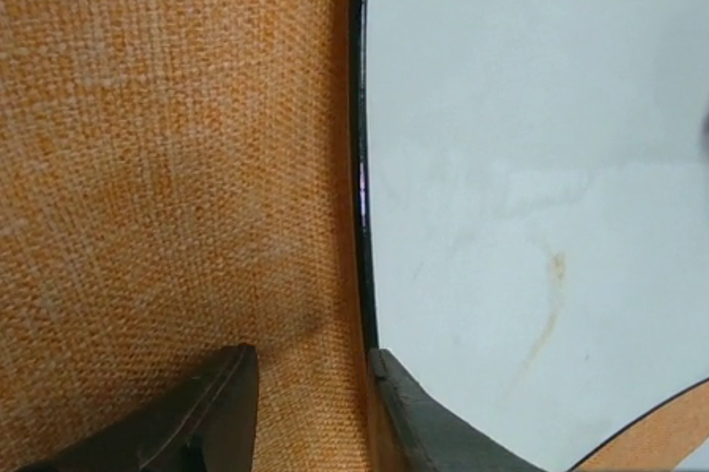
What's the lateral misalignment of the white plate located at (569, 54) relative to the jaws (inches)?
2.9 in right to line up with the white plate located at (569, 54).

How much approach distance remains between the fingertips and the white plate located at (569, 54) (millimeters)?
Around 85 mm to go.

